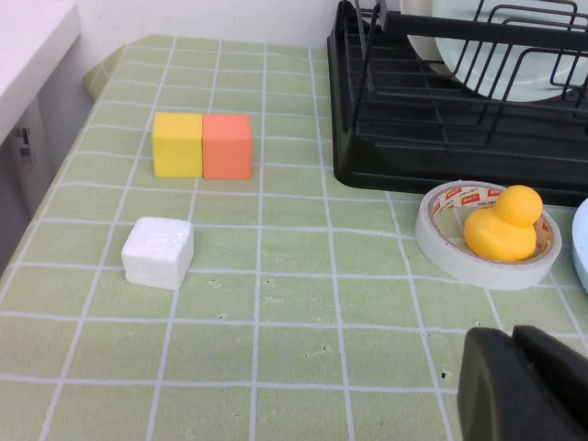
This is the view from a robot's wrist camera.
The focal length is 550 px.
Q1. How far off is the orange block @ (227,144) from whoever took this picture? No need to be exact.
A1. 0.40 meters

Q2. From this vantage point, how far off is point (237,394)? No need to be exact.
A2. 0.28 meters

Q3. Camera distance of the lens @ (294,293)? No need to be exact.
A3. no lens visible

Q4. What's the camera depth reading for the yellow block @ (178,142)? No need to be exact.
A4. 0.40 meters

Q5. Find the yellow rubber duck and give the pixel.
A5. (503,224)

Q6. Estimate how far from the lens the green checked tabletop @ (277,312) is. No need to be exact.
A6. 0.32 meters

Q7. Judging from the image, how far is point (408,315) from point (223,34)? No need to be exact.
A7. 0.44 meters

